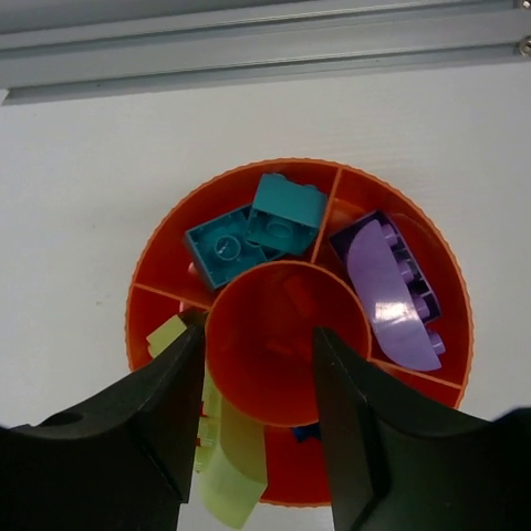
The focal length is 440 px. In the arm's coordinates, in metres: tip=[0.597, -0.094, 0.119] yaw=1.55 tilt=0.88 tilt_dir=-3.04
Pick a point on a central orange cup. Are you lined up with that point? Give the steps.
Central orange cup: at (239, 353)
Where the gripper would land if lowered straight down: (289, 308)
Gap right in the picture ~ -0.014 m
Gap up in the picture ~ -0.012 m
Picture right, in the arm's axes = (cos(yaw), sin(yaw)) = (cos(1.55), sin(1.55)) = (0.021, 1.000)
Picture up, in the arm's axes = (-sin(yaw), cos(yaw)) = (-1.000, 0.021)
Move = gap right * picture right + gap up * picture up = -0.014 * (0.021, 1.000) + (-0.012) * (-1.000, 0.021) = (0.012, -0.014) m
Goal = tip + move = (0.597, -0.094) + (0.012, -0.014) = (0.609, -0.108) m
Distance to move = sqrt(0.012**2 + (-0.014)**2) = 0.018 m
Lined up (within 0.02 m)? 0.018 < 0.02, so yes
